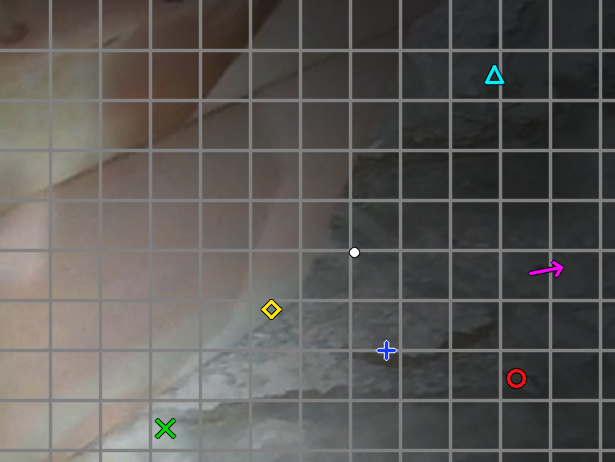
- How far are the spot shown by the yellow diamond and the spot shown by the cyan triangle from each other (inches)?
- 6.0 inches
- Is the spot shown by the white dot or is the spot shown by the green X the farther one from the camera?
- the spot shown by the white dot
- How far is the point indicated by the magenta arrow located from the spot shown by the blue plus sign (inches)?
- 2.5 inches
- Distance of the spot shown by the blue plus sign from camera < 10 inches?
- yes
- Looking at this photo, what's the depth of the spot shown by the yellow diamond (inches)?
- 6.7 inches
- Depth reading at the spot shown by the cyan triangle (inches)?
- 11.5 inches
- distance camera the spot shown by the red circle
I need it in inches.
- 7.4 inches
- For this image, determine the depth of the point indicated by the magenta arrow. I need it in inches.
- 8.8 inches
